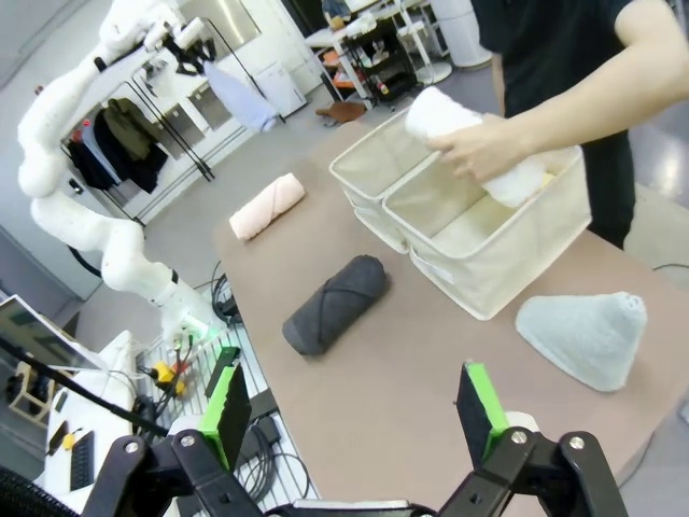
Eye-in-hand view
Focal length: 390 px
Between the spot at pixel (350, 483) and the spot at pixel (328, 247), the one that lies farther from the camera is the spot at pixel (328, 247).
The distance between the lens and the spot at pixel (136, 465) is 3 inches.
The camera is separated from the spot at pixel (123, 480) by 3 inches.
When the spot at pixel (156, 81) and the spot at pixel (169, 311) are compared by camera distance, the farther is the spot at pixel (156, 81).
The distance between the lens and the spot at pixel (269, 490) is 28 inches.
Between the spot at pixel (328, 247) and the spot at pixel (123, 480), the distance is 31 inches.
